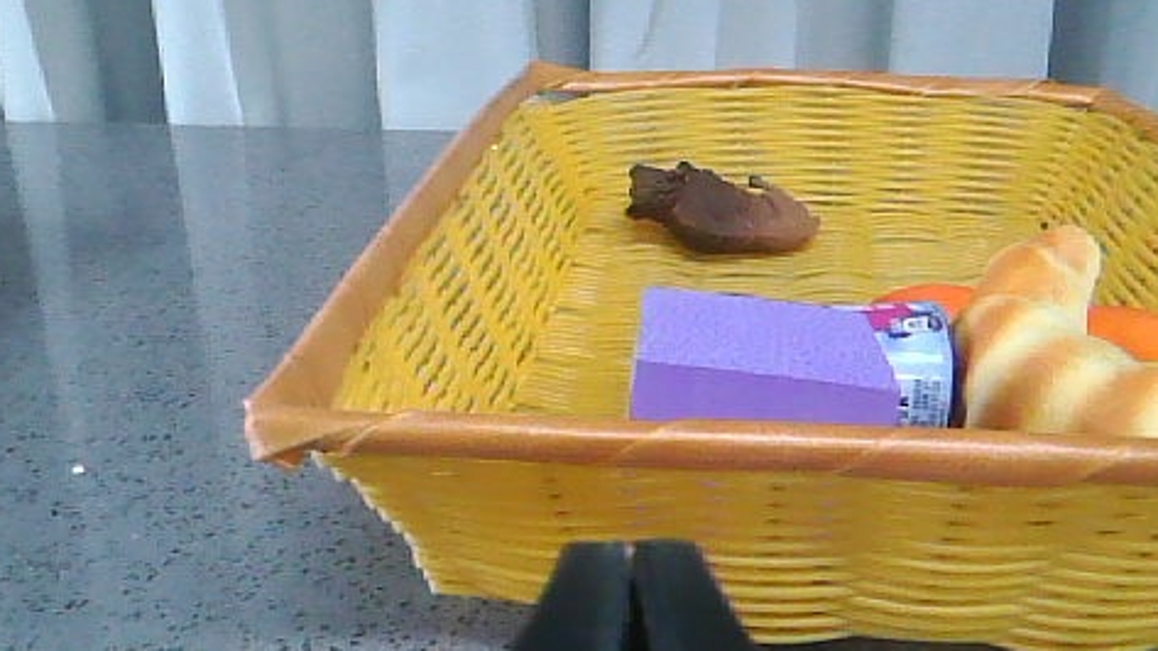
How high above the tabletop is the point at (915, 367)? approx. 1.9 in
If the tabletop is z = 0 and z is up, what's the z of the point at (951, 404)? approx. 1.5 in
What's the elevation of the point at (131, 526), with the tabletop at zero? approx. 0.0 in
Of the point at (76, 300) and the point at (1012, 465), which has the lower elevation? the point at (76, 300)
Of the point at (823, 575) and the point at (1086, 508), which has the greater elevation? the point at (1086, 508)
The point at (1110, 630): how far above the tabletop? approx. 0.8 in
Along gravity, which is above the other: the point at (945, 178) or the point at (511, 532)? the point at (511, 532)
